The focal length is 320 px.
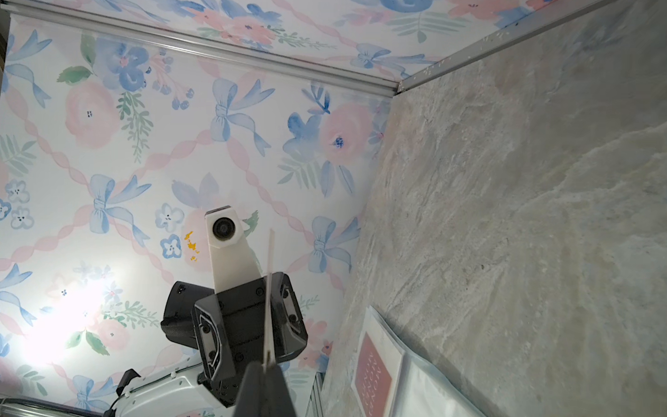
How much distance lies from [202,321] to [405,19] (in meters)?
0.448

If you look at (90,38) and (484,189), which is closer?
(484,189)

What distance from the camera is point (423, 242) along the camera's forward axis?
0.504 meters

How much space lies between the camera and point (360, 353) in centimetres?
63.2

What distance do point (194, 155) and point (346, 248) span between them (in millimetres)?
453

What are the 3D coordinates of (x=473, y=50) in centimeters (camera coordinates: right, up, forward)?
(18.9, 20.7, 48.3)

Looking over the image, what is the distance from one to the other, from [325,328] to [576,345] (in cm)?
67.2

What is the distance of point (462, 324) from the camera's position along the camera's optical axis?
1.266 feet

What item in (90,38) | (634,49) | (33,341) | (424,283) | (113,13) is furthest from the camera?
(33,341)

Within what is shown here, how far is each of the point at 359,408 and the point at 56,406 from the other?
0.887 meters

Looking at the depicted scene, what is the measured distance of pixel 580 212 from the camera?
286mm

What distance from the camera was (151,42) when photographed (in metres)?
0.684

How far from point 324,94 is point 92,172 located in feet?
2.052

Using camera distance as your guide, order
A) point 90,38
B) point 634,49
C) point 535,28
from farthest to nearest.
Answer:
point 90,38 > point 535,28 > point 634,49

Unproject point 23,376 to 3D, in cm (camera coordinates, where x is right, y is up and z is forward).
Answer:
(-88.5, -45.2, 75.3)

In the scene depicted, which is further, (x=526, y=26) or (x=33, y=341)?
(x=33, y=341)

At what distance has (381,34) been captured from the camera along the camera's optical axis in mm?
529

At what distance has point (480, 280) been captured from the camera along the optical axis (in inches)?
14.73

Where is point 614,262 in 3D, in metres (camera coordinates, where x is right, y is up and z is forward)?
(0.184, -0.033, 0.256)

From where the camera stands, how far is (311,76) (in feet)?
2.475

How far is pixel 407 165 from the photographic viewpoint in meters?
0.615

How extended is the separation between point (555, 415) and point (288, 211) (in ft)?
2.035

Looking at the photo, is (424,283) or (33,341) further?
(33,341)
